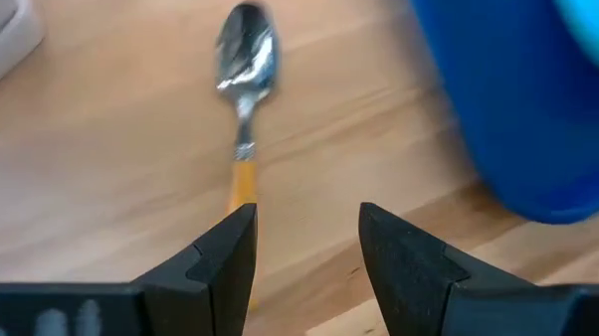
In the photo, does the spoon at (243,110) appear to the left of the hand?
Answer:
Yes
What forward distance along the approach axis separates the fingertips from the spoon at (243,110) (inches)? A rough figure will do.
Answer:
4
